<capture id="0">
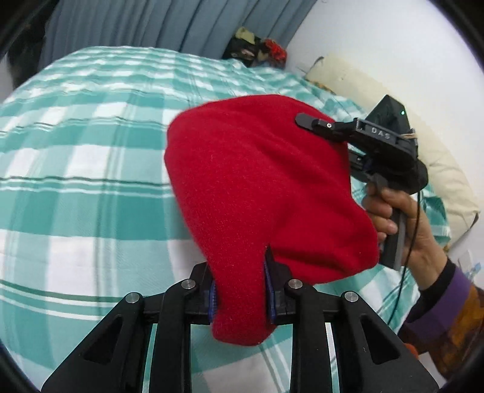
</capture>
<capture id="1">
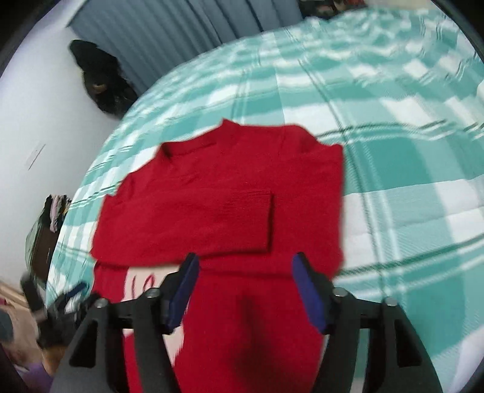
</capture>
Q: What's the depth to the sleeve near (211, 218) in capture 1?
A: 198 millimetres
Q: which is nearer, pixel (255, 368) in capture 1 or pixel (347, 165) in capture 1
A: pixel (255, 368) in capture 1
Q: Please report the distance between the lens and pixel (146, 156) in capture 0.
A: 293 millimetres
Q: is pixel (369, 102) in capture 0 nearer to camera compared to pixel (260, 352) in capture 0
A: no
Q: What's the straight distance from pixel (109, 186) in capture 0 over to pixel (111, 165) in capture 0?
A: 44 millimetres
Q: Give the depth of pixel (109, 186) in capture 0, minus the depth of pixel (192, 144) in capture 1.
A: -62 millimetres
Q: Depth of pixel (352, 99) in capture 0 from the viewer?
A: 902 millimetres
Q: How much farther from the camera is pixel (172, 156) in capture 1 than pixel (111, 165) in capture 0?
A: 49 millimetres
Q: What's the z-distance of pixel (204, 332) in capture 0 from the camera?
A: 166 millimetres
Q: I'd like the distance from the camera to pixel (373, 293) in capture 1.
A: 110 millimetres
